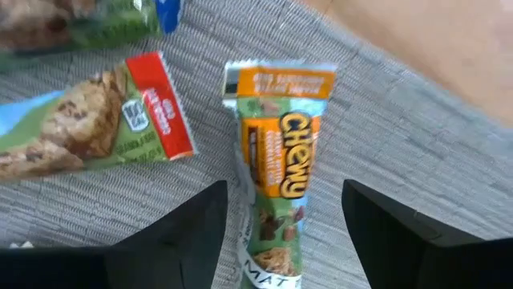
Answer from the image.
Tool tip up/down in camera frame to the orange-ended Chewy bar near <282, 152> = Up
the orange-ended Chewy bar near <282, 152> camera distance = 10.1 cm
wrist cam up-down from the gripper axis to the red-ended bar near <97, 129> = Up: 2.9 cm
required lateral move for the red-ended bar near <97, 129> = Left
